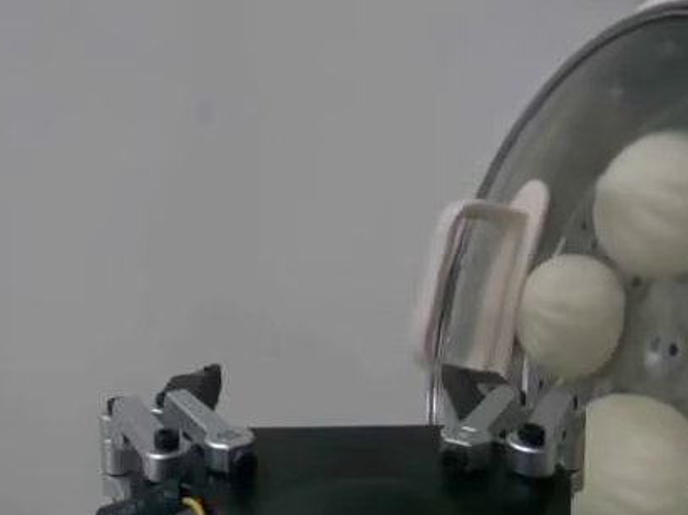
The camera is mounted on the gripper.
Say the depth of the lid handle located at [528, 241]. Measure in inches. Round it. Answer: The picture puts the lid handle located at [528, 241] at a depth of 15 inches.
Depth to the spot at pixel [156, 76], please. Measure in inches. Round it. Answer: The camera is separated from the spot at pixel [156, 76] by 22 inches.
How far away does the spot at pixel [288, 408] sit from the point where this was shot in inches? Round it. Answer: The z-distance from the camera to the spot at pixel [288, 408] is 23 inches.
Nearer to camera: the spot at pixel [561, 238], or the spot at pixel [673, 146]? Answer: Between the spot at pixel [673, 146] and the spot at pixel [561, 238], the nearer to the camera turns out to be the spot at pixel [673, 146].
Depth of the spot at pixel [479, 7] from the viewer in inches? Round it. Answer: Seen from the camera, the spot at pixel [479, 7] lies at a depth of 25 inches.
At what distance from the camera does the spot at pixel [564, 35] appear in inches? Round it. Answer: The camera sees the spot at pixel [564, 35] at a depth of 25 inches.
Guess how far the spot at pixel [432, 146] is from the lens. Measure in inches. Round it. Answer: The spot at pixel [432, 146] lies at roughly 25 inches from the camera.
